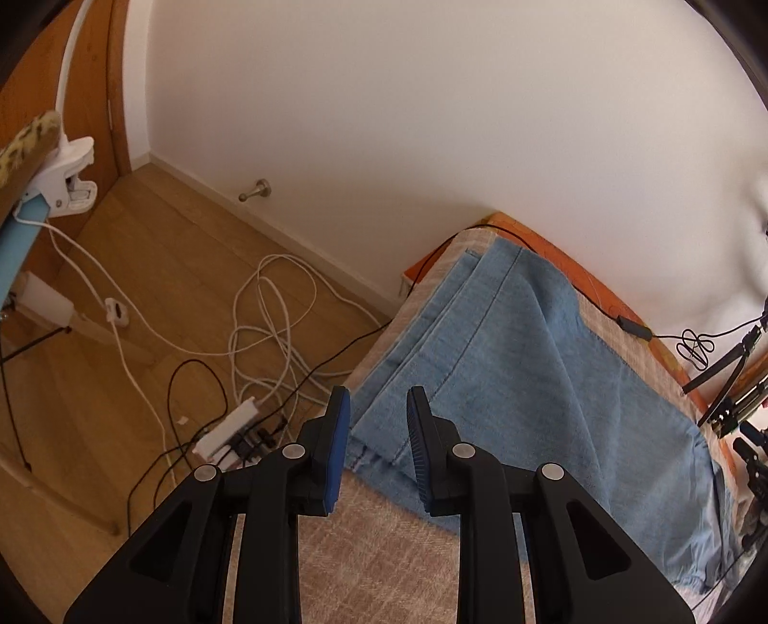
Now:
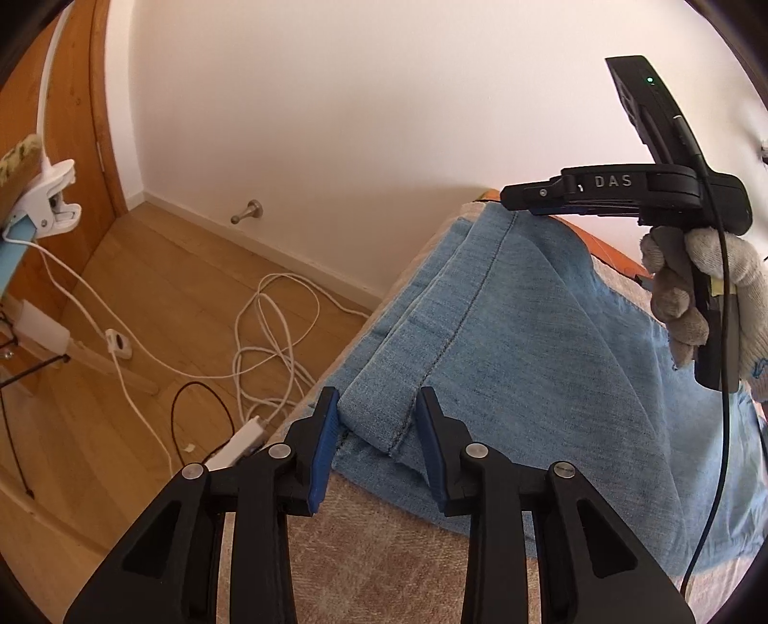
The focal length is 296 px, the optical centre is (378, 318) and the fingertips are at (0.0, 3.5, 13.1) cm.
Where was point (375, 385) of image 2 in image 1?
[387, 410]
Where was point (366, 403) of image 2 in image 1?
[379, 424]
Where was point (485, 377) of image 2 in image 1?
[471, 408]
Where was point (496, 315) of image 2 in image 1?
[488, 353]
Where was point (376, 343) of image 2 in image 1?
[389, 371]
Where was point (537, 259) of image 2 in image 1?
[531, 305]
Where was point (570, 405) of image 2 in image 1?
[536, 436]
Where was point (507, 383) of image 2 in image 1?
[488, 413]
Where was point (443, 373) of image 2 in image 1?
[441, 401]
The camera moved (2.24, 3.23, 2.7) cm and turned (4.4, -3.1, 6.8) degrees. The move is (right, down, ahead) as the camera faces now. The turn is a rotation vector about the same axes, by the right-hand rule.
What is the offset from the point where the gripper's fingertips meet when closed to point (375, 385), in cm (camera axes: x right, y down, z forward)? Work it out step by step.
In image 1: (387, 410)
Lens distortion: too large to triangulate
Estimated depth ≈ 12.5 cm
Right of the camera = (x - centre x) × depth / focal length = (375 - 378) × 12.5 / 296 = -0.1 cm
Down from the camera = (y - centre y) × depth / focal length = (385 - 318) × 12.5 / 296 = 2.8 cm
From the fingertips = (right, down, depth) - fingertips = (-0.1, 2.8, 12.5) - (0.0, 3.5, 13.1) = (-0.1, -0.7, -0.6) cm
Would the fingertips close on that exact spot? yes
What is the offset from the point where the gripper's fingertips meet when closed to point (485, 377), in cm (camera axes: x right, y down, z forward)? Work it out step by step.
In image 1: (471, 408)
Lens distortion: too large to triangulate
Estimated depth ≈ 13.9 cm
Right of the camera ≈ 5.3 cm
Down from the camera ≈ 2.9 cm
From the fingertips = (right, down, depth) - fingertips = (5.3, 2.9, 13.9) - (0.0, 3.5, 13.1) = (5.3, -0.6, 0.8) cm
Would the fingertips close on that exact spot? no
